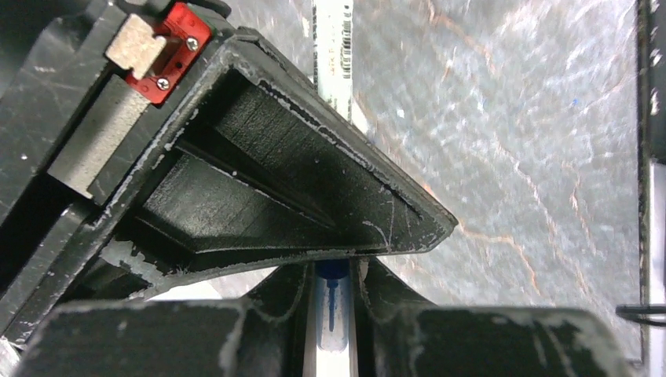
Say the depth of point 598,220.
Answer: Roughly 29.4 cm
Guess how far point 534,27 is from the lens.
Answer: Roughly 22.3 cm
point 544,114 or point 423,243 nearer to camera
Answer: Point 423,243
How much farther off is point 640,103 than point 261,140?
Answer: Roughly 14.0 cm
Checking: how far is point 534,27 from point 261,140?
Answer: Roughly 22.3 cm
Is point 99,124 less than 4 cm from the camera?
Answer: No
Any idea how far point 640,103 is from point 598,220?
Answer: Roughly 11.0 cm
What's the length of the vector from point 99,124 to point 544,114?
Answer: Roughly 28.1 cm
